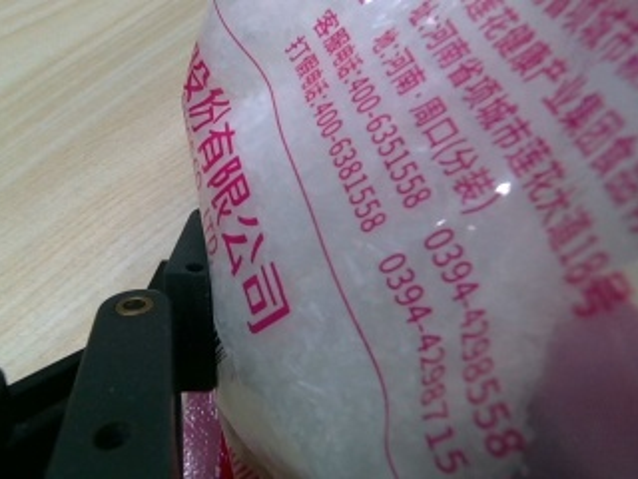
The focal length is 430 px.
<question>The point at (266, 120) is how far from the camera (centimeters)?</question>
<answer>Around 7.8 cm.</answer>
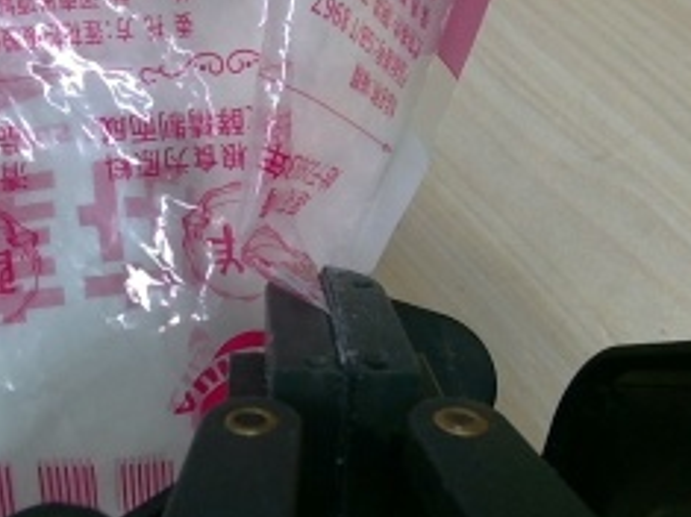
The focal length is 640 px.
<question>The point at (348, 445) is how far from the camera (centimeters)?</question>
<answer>Around 8.1 cm.</answer>
